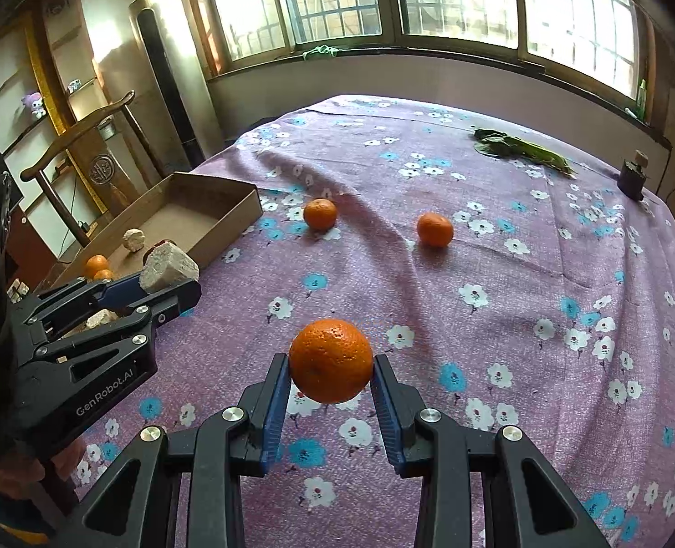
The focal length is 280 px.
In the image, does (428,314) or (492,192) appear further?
(492,192)

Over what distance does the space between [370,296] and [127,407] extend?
238 millimetres

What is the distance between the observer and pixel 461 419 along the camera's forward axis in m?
0.140

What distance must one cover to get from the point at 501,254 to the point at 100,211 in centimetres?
229.7

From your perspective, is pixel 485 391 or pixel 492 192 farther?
pixel 492 192

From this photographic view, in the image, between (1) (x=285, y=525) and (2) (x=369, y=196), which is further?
(2) (x=369, y=196)

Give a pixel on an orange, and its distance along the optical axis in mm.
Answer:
(332, 361), 101 mm

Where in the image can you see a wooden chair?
[82,134]

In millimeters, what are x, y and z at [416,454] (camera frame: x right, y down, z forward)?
(22, 48, 61)

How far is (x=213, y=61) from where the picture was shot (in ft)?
4.733

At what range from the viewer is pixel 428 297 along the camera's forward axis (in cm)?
21.5

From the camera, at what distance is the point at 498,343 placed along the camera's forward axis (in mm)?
180

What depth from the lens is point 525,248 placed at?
0.236m

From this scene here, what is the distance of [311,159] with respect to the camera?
40.6 centimetres

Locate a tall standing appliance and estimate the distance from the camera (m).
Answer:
(168, 79), 1.229 m

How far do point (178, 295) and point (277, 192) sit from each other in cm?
23.2

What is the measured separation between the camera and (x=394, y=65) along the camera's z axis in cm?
100.7

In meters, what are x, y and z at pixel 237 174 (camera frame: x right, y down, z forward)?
(-0.159, -0.162, 0.412)

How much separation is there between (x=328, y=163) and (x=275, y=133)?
8.17 inches

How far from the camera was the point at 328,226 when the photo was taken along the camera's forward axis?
281 mm
